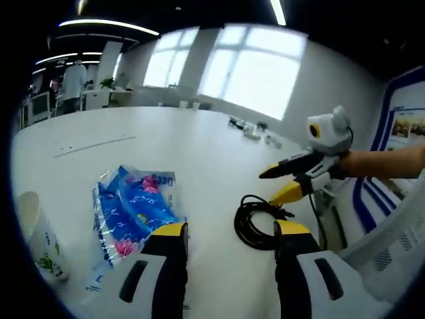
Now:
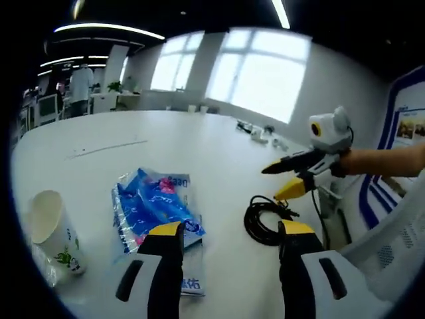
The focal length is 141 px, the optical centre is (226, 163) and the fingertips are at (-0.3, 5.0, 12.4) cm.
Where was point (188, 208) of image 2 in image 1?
[172, 209]
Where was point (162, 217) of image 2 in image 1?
[141, 221]
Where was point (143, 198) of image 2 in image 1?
[122, 199]
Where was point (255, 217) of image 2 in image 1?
[246, 219]
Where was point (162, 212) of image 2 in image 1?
[142, 215]
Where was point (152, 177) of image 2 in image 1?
[134, 176]
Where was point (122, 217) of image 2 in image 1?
[102, 220]
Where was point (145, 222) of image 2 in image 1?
[125, 225]
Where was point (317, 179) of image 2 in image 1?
[314, 182]
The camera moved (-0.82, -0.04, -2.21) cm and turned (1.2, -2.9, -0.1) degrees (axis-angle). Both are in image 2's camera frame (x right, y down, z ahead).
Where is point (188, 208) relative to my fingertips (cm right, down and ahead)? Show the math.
Same point in image 1: (172, 209)
Lens distortion: small
Without the rotation = (172, 209) rotated by (-1.2, 2.9, 0.1) degrees = (180, 211)
Disparity in x = 180 − 188 = -8 px, too small to triangulate
Depth ≈ 21.0 cm
Right of the camera ≈ -6.0 cm
Down from the camera ≈ 7.2 cm
From the fingertips = (right, down, depth) − fingertips = (-6.0, 7.2, 21.0) − (-0.3, 5.0, 12.4) = (-5.7, 2.2, 8.6) cm
Between the fingers? no
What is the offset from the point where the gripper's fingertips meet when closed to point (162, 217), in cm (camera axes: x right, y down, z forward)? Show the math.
Same point in image 1: (141, 221)
Lens distortion: too large to triangulate
Depth ≈ 14.6 cm
Right of the camera ≈ -7.5 cm
Down from the camera ≈ 6.5 cm
From the fingertips = (right, down, depth) − fingertips = (-7.5, 6.5, 14.6) − (-0.3, 5.0, 12.4) = (-7.2, 1.5, 2.2) cm
Between the fingers? no
